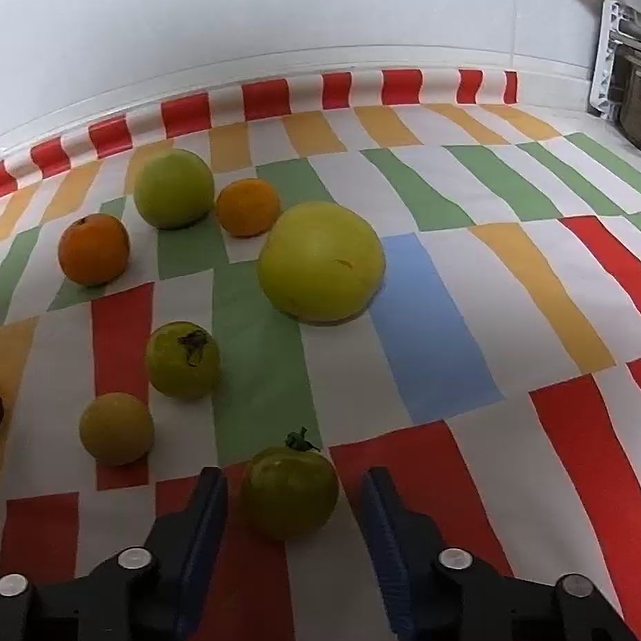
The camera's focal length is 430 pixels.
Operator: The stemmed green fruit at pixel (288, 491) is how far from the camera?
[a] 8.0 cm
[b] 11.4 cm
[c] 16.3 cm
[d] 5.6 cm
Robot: [b] 11.4 cm
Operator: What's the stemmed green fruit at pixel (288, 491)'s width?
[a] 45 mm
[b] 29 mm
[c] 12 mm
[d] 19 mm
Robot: [b] 29 mm
